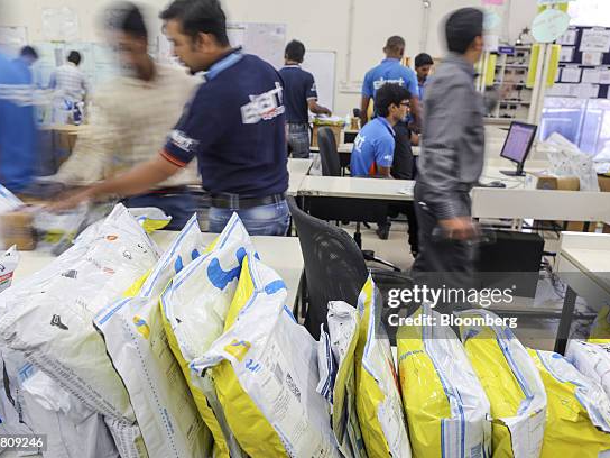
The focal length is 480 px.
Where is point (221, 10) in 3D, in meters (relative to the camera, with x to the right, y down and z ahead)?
(-0.27, -0.70, 1.54)

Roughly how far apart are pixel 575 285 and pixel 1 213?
1990 mm

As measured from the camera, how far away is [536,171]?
3.39 meters

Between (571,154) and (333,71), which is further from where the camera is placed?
(333,71)

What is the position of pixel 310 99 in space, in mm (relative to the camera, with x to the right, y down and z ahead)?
(47, -1193, 4394)

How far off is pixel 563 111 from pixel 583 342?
719 centimetres

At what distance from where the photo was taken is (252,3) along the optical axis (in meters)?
6.68

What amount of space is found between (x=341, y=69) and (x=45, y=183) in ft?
18.6

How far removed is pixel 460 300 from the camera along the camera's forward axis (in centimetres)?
169

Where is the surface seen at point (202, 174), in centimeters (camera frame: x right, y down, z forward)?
(-36, -19, 168)

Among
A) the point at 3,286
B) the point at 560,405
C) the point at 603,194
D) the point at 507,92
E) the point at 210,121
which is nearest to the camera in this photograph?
the point at 560,405

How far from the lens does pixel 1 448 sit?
2.72 feet

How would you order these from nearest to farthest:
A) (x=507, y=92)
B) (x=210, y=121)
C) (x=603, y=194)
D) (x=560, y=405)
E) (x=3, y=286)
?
(x=560, y=405) → (x=3, y=286) → (x=210, y=121) → (x=603, y=194) → (x=507, y=92)

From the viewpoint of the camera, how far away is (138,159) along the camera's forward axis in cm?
178

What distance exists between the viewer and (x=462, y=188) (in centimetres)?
182

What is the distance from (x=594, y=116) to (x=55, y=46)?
800 centimetres

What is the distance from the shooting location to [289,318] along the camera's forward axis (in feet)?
2.72

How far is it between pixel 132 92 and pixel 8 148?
450 millimetres

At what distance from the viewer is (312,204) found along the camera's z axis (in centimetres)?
296

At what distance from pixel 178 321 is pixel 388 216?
263 cm

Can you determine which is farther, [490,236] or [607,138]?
[607,138]

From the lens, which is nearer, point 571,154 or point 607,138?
point 571,154

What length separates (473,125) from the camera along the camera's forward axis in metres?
1.75
